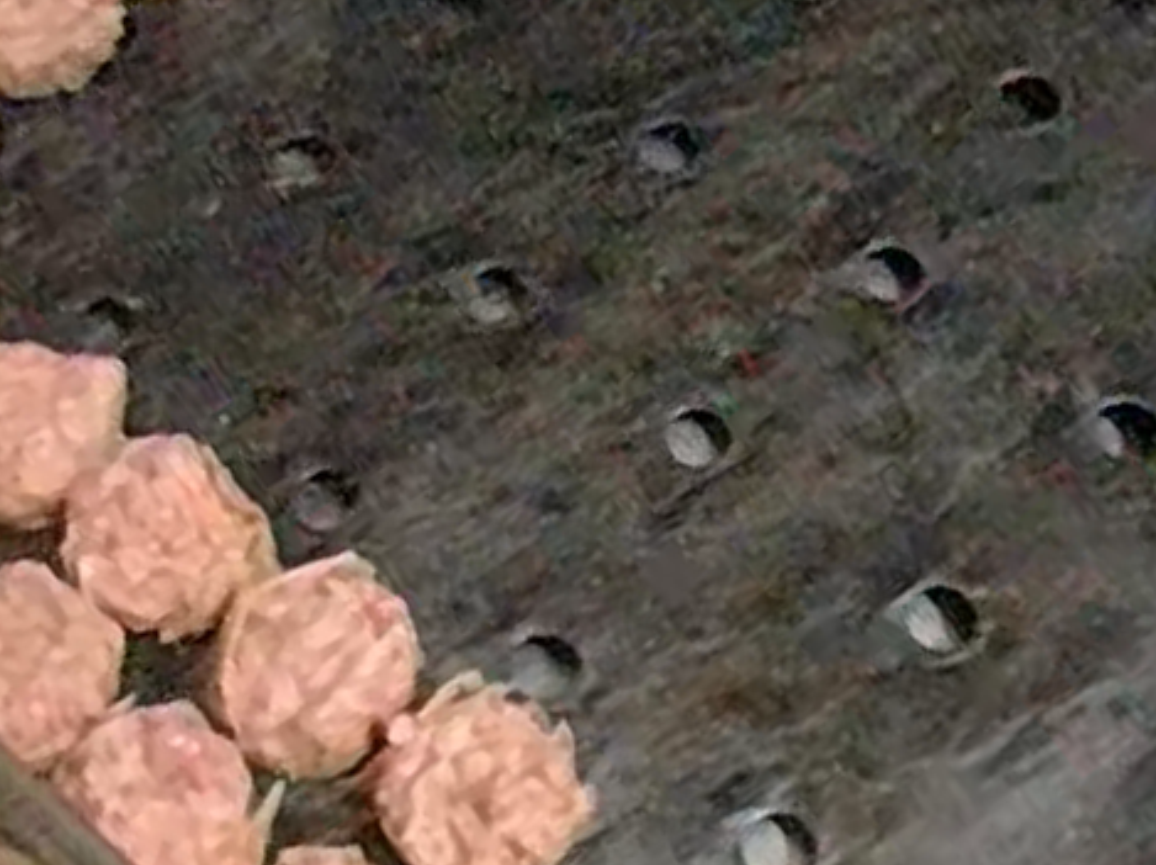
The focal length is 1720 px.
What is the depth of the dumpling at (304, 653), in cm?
35.5
